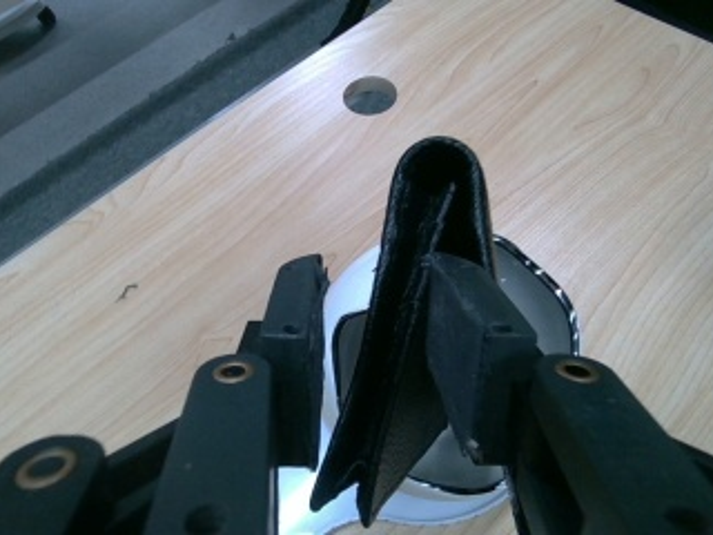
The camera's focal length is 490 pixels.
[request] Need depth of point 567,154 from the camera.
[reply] Around 39.8 centimetres.
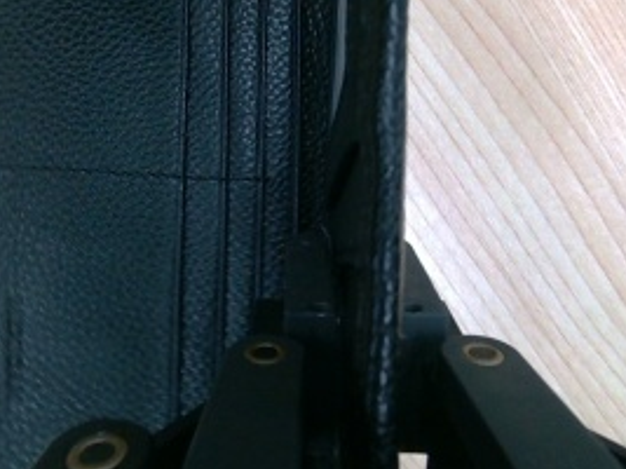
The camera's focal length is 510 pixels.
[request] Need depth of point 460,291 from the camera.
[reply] Around 15.9 centimetres.
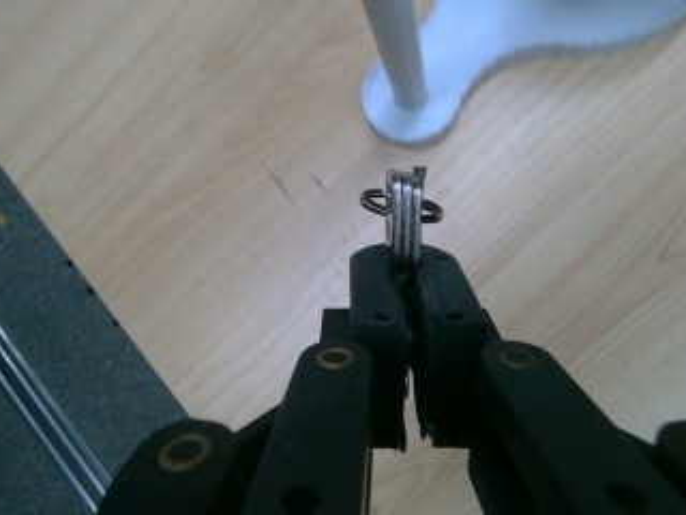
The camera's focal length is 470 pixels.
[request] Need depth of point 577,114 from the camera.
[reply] Around 26.3 centimetres.
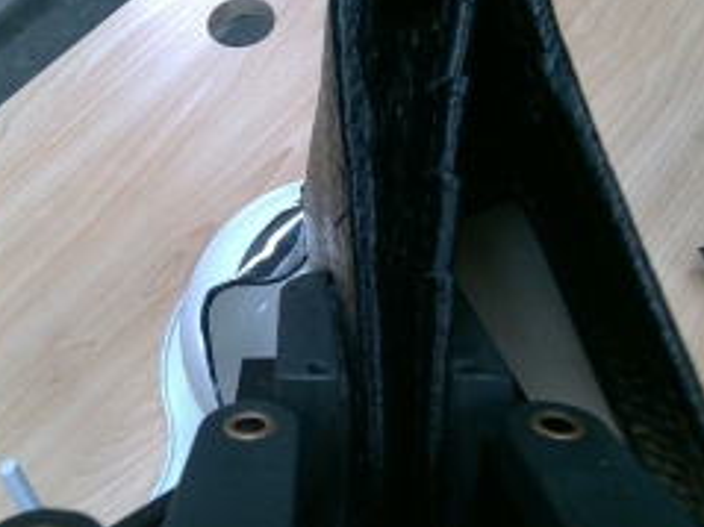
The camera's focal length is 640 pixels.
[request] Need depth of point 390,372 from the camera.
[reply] Around 8.2 centimetres.
